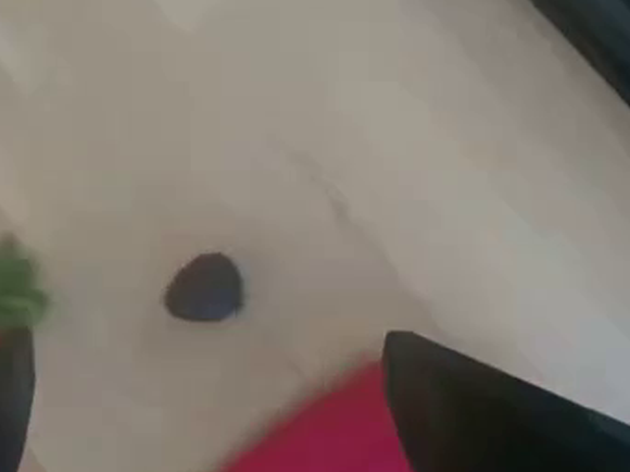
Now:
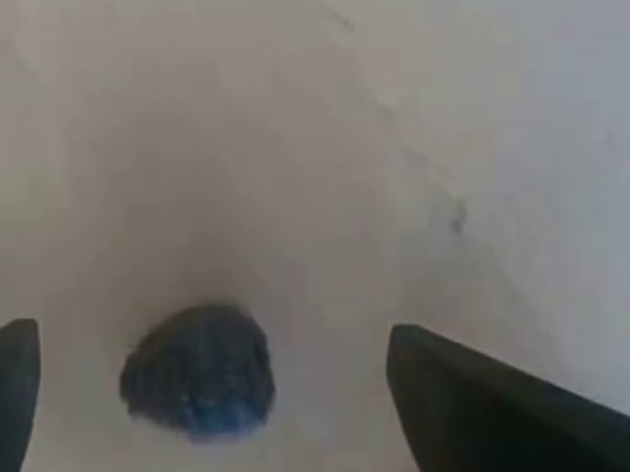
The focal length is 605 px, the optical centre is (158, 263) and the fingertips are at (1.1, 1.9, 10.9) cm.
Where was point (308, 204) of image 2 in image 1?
[259, 203]
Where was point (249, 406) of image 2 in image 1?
[229, 299]
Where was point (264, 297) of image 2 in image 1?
[236, 248]
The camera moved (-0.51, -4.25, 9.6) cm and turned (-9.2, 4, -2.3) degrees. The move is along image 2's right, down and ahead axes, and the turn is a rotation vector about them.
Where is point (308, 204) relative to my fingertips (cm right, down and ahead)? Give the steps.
Match in image 1: (259, 203)
Lens distortion: small
Corrected for the turn = (259, 203) rotated by (9.2, -4, 2.3) degrees = (223, 107)
Shift in y = 107 - 204 = -97 px
Pixels from centre = 107 - 263 = -156 px
Depth = (focal length * move down - pixels from centre * move ahead) / shift = (605 * (-4.25) - (-156) * 9.6) / (-97) = (-2571.25 - (-1497.6)) / (-97) = -1073.65 / (-97) = 11.1 cm
Right of the camera = (x - centre x) * depth / focal length = (308 - 158) * 11.1 / 605 = 2.8 cm
Down from the camera = (y - centre y) * depth / focal length = (204 - 263) * 11.1 / 605 = -1.1 cm
Offset = (right, down, depth) - fingertips = (2.8, -1.1, 11.1) - (1.1, 1.9, 10.9) = (1.7, -3.0, 0.2) cm
Between the fingers? no
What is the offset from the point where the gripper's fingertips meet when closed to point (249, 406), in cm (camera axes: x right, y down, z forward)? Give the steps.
Match in image 1: (229, 299)
Lens distortion: small
Corrected for the turn = (229, 299) rotated by (9.2, -4, 2.3) degrees = (187, 204)
Shift in y = 204 - 406 = -202 px
Pixels from centre = 204 - 263 = -59 px
Depth = (focal length * move down - pixels from centre * move ahead) / shift = (605 * (-4.25) - (-59) * 9.6) / (-202) = (-2571.25 - (-566.4)) / (-202) = -2004.85 / (-202) = 9.9 cm
Right of the camera = (x - centre x) * depth / focal length = (249 - 158) * 9.9 / 605 = 1.5 cm
Down from the camera = (y - centre y) * depth / focal length = (406 - 263) * 9.9 / 605 = 2.3 cm
Offset = (right, down, depth) - fingertips = (1.5, 2.3, 9.9) - (1.1, 1.9, 10.9) = (0.4, 0.4, -1.0) cm
Between the fingers? yes
